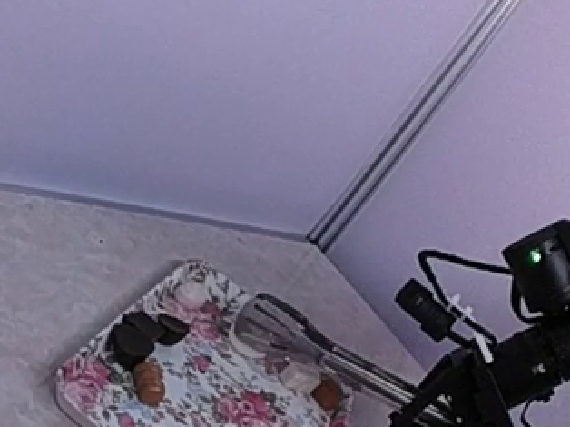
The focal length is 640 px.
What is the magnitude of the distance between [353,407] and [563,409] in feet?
1.168

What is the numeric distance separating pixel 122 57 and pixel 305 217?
45.7 centimetres

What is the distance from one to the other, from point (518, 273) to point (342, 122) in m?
0.434

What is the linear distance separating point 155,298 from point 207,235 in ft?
0.679

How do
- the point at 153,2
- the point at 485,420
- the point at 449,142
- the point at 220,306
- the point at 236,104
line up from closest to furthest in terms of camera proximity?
the point at 485,420, the point at 153,2, the point at 220,306, the point at 236,104, the point at 449,142

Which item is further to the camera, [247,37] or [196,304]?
[247,37]

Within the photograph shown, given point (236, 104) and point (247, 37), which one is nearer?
point (247, 37)

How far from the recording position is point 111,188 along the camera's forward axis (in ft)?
2.291

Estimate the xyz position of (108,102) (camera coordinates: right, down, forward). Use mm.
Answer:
(-175, -113, 622)

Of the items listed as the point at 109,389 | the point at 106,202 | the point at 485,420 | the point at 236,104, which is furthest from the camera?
the point at 236,104

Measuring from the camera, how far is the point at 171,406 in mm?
451

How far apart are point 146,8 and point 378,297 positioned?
59.2 cm

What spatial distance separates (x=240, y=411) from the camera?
19.61 inches

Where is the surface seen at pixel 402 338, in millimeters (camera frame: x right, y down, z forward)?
(176, 182, 933)

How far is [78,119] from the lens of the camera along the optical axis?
0.611 meters

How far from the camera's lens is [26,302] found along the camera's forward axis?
1.464 feet

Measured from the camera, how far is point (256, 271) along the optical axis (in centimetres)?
75.7

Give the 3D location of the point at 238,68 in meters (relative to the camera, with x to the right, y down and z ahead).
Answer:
(-0.049, -0.163, 0.706)

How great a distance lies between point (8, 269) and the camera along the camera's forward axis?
465 mm

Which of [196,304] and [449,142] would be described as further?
[449,142]

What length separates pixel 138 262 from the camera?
0.602 metres

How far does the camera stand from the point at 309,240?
103.8cm

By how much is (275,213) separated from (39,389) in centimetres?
57.9
